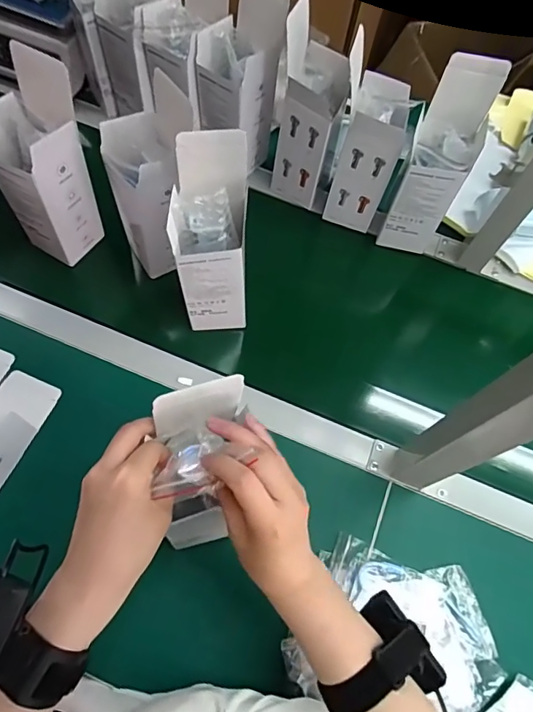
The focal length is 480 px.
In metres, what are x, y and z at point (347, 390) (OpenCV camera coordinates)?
(0.185, 0.080, 1.091)

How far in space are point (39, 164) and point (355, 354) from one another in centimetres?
69.3

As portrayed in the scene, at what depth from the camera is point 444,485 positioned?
0.853 metres

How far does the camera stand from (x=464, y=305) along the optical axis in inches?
31.19

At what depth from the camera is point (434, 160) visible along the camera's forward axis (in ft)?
1.911

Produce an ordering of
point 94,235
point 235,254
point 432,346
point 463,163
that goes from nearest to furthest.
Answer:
1. point 235,254
2. point 463,163
3. point 94,235
4. point 432,346

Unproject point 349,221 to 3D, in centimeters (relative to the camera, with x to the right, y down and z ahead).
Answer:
(12.1, -19.7, 69.4)

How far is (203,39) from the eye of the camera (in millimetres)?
585

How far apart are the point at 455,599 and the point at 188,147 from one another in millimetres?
536

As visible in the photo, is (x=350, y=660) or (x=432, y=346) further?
(x=432, y=346)

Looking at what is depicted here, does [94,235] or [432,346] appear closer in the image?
[94,235]

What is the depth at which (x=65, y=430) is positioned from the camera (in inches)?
22.01

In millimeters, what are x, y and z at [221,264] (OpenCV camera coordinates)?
(-48, -98, 513)

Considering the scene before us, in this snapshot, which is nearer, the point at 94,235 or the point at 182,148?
the point at 182,148

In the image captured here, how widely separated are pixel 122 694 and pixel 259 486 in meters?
0.306

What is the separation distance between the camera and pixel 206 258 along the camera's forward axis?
19.69 inches

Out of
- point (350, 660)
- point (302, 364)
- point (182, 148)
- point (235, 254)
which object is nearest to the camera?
point (350, 660)

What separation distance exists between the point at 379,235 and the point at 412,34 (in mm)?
1230

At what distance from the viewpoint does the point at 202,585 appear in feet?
1.657

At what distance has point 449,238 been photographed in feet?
2.367

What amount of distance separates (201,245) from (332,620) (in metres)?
0.376

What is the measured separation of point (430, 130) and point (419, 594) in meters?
0.528

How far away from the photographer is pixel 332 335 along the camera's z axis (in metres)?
0.973
